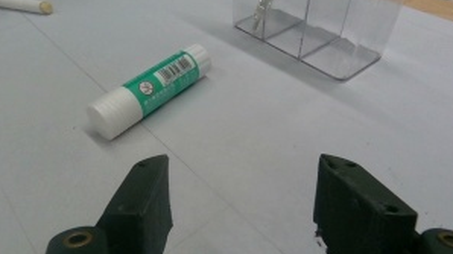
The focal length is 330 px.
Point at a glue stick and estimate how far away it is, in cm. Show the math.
Location: (133, 101)
Opposite edges: (140, 74), (160, 105)
Apparent size = √((160 − 140)² + (105 − 74)²) = 37 px
Real size ≈ 2.4 cm
Distance = focal length × real size / apparent size = 330 × 2.4 / 37 = 21.4 cm
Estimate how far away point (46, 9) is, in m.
0.342
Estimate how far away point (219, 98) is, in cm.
24.3
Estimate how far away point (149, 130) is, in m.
0.222
